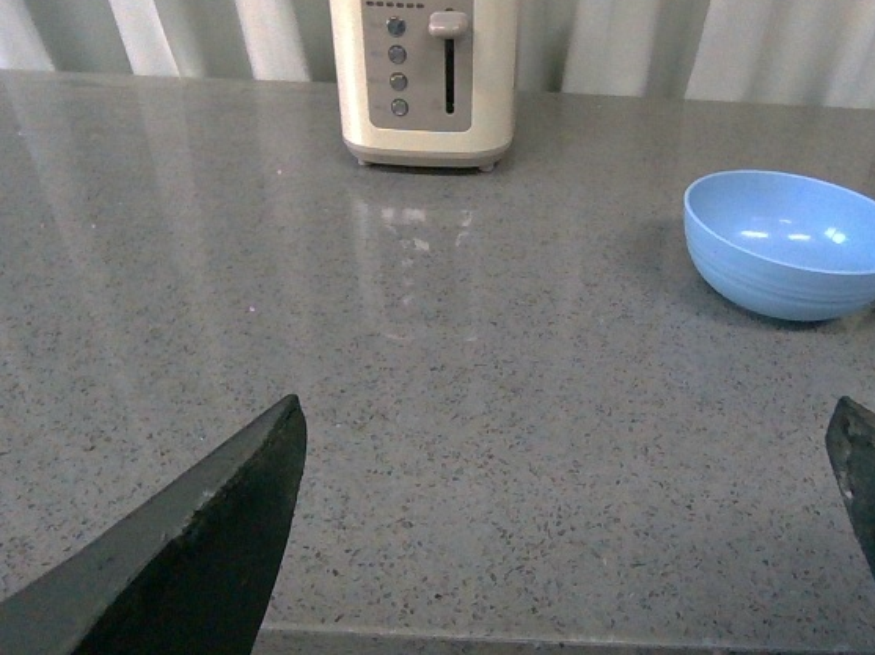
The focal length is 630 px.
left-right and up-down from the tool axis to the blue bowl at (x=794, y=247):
19.3 cm to the right / 12.2 cm down
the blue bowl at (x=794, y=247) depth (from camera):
43.1 cm
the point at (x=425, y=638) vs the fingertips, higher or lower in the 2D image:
lower
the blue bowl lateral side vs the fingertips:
right
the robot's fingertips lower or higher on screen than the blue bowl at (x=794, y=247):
lower
